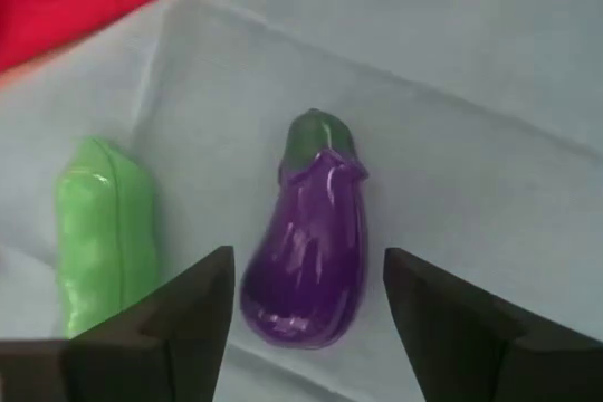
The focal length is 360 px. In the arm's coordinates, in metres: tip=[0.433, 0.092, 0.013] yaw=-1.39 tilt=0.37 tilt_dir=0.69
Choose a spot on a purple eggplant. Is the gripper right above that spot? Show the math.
Purple eggplant: pixel (306, 251)
Where the gripper would land: (317, 260)
Error right in the picture ≈ -0.003 m
Error up in the picture ≈ 0.004 m
Picture right, in the arm's axes = (cos(yaw), sin(yaw)) = (cos(-1.39), sin(-1.39)) = (0.180, -0.984)
Picture up, in the arm's axes = (-sin(yaw), cos(yaw)) = (0.984, 0.180)
Move = error right × picture right + error up × picture up = -0.003 × (0.180, -0.984) + 0.004 × (0.984, 0.180) = (0.003, 0.004) m
New position = tip + move = (0.433, 0.092) + (0.003, 0.004) = (0.436, 0.096) m
Distance to move = √(0.003² + 0.004²) = 0.005 m
Lined up (within 0.02 m)? 0.005 < 0.02, so yes
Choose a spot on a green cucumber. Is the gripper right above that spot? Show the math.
Green cucumber: pixel (105, 228)
Where the gripper would land: (317, 260)
Error right in the picture ≈ -0.069 m
Error up in the picture ≈ 0.008 m
Picture right, in the arm's axes = (cos(yaw), sin(yaw)) = (cos(-1.39), sin(-1.39)) = (0.180, -0.984)
Picture up, in the arm's axes = (-sin(yaw), cos(yaw)) = (0.984, 0.180)
Move = error right × picture right + error up × picture up = -0.069 × (0.180, -0.984) + 0.008 × (0.984, 0.180) = (-0.005, 0.069) m
New position = tip + move = (0.433, 0.092) + (-0.005, 0.069) = (0.428, 0.161) m
Distance to move = √((-0.005)² + 0.069²) = 0.069 m
Lined up (within 0.02 m)? 0.069 ≥ 0.02, so no
